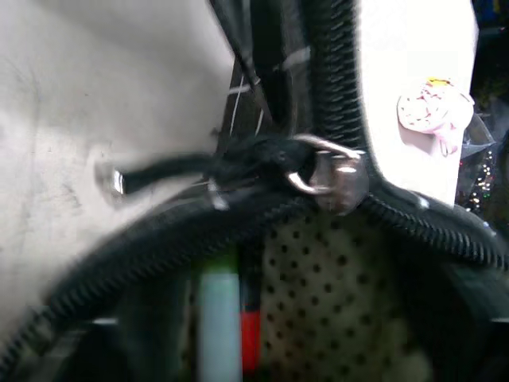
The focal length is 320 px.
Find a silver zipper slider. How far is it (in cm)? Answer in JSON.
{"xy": [338, 185], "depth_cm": 5.8}
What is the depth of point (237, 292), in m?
0.09
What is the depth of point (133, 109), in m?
0.14
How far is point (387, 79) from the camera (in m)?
0.32
